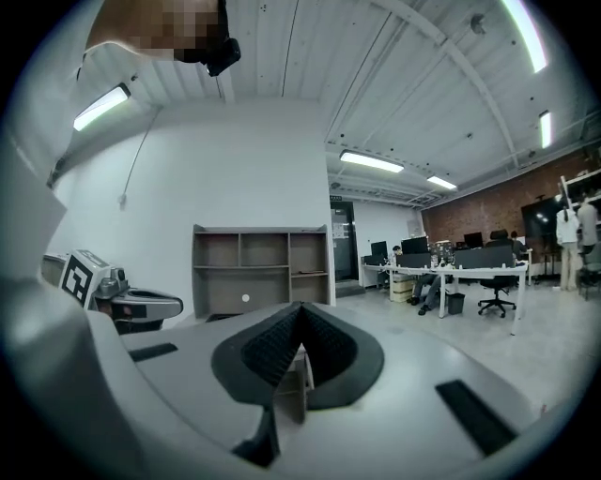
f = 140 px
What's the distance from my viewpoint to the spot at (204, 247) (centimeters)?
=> Its depth is about 88.0 centimeters.
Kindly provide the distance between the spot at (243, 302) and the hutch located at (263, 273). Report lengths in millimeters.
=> I get 253 millimeters.
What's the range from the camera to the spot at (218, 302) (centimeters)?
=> That's 85.9 centimeters.
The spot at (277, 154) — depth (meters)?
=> I'd estimate 1.117 meters.
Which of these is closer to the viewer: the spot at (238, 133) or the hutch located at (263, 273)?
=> The hutch located at (263, 273) is closest.
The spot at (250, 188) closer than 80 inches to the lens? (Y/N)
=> Y
